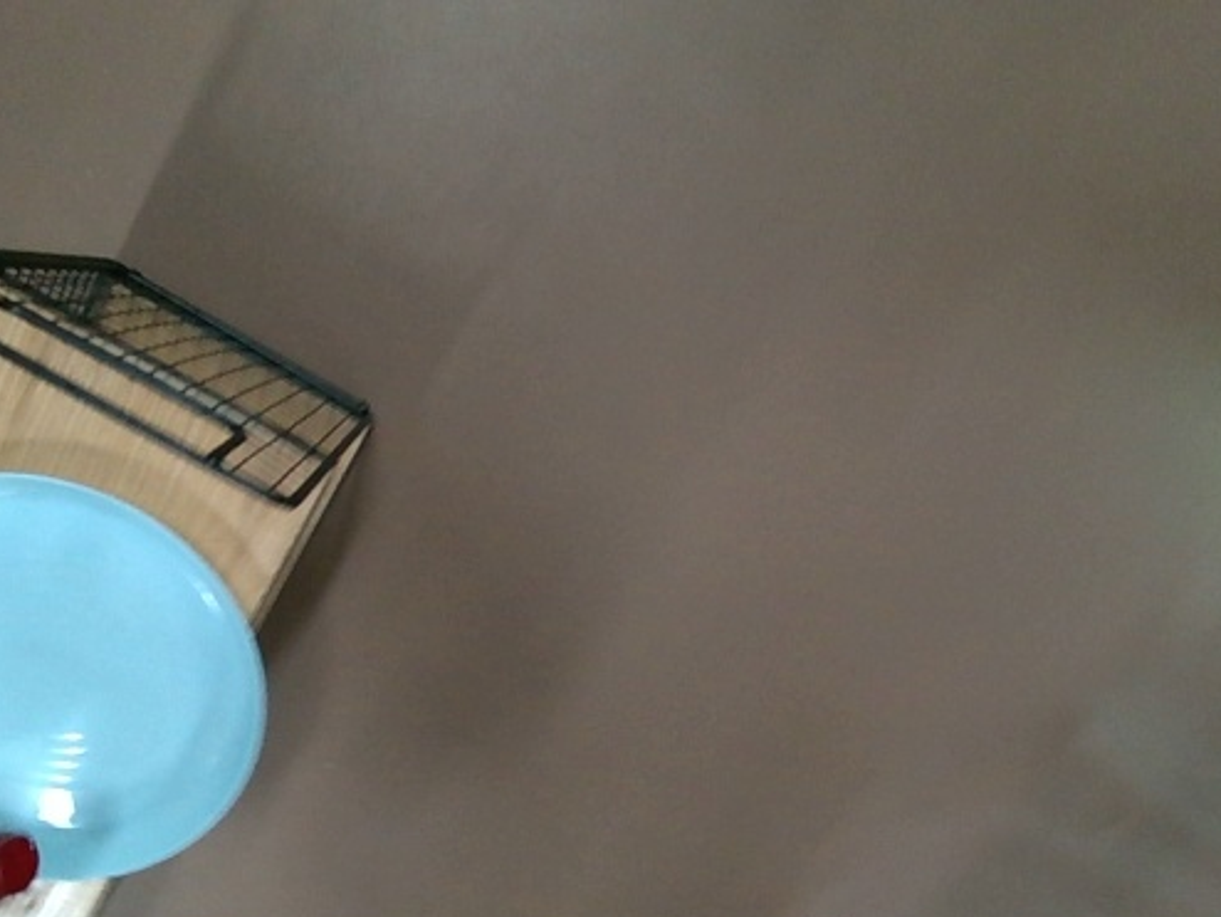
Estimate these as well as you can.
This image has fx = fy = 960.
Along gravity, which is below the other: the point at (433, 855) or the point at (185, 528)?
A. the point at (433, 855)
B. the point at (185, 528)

A

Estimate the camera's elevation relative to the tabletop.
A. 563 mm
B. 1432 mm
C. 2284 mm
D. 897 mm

A

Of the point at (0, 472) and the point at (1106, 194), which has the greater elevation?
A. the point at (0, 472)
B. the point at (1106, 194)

A

